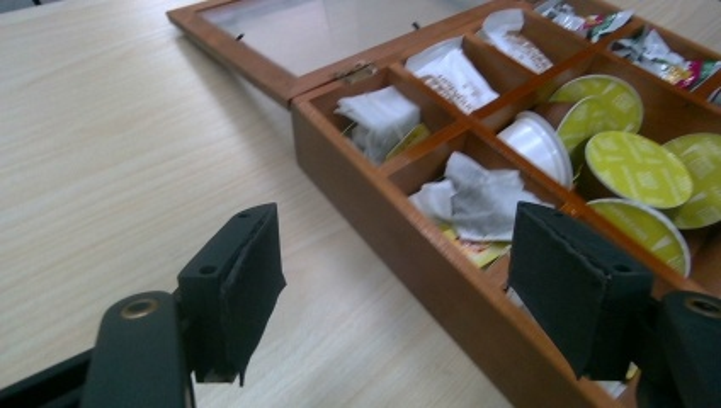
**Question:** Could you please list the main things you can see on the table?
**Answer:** Wooden box, capsules, small packets, white pouches

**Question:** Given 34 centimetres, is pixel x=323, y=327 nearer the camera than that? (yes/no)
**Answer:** Yes

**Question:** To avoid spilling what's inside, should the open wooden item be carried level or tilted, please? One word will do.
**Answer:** Level

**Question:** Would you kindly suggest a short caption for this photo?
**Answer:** Gripper beside an open drinks box

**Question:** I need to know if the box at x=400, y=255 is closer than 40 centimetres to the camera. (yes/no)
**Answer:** Yes

